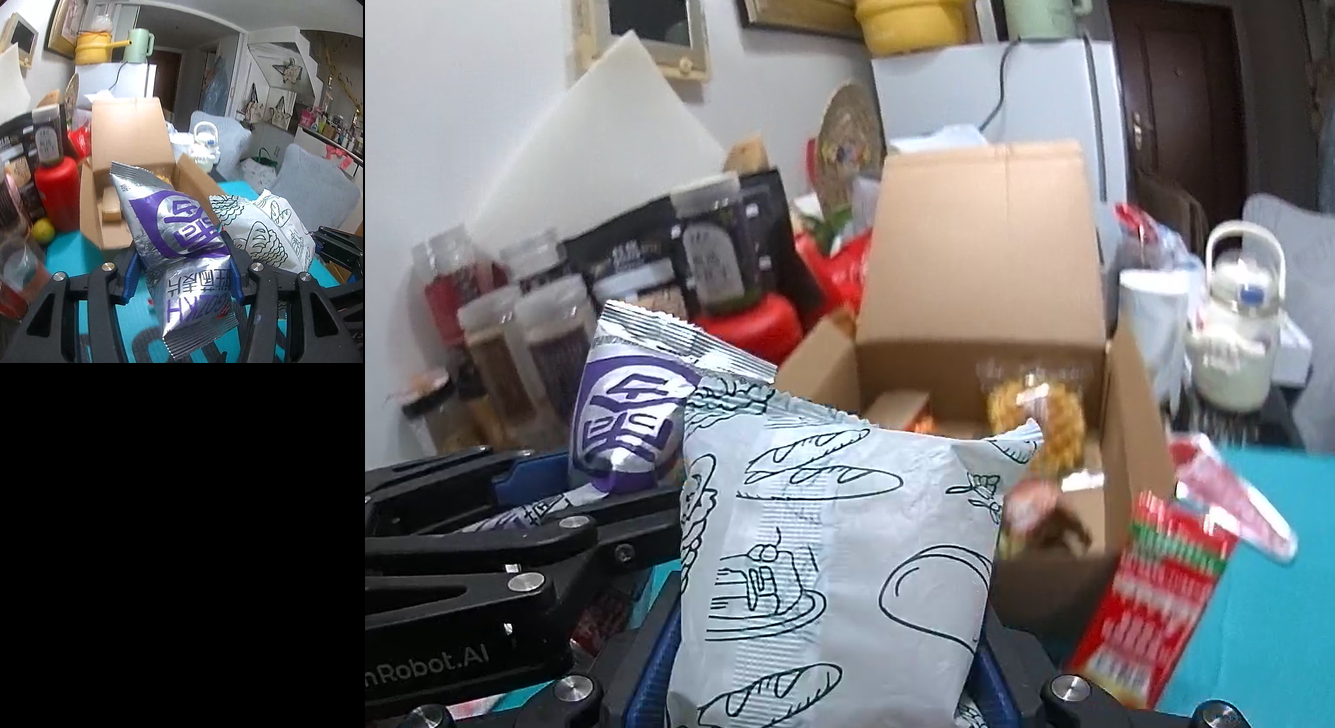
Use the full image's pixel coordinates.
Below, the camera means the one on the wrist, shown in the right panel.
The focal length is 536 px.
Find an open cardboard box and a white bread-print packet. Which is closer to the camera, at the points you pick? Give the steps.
Open cardboard box: pixel (992, 332), depth: about 44.5 cm
White bread-print packet: pixel (834, 593), depth: about 8.4 cm
Depths: 8.4 < 44.5
Answer: white bread-print packet
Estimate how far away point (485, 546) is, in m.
0.090
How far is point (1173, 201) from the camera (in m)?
0.883
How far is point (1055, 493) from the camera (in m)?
0.331
